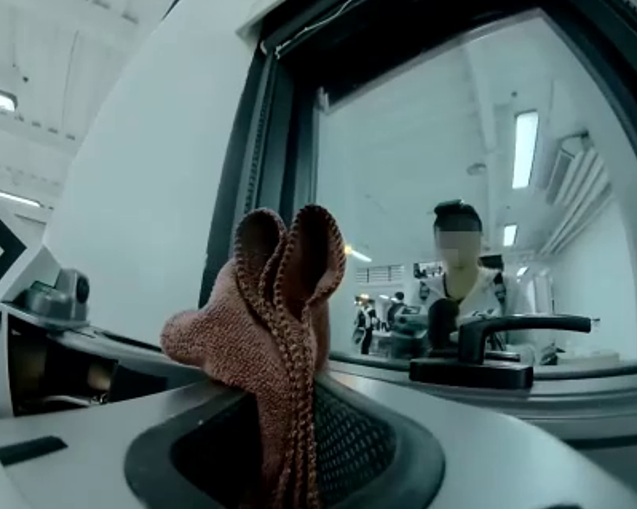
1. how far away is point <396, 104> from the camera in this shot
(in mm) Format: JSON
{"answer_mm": 1871}
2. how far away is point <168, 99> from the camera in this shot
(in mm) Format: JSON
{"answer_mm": 336}
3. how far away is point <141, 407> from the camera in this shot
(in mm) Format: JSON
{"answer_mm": 53}
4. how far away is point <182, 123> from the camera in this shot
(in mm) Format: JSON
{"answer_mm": 360}
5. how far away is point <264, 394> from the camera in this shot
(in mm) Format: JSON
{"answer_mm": 87}
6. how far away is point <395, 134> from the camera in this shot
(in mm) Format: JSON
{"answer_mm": 2225}
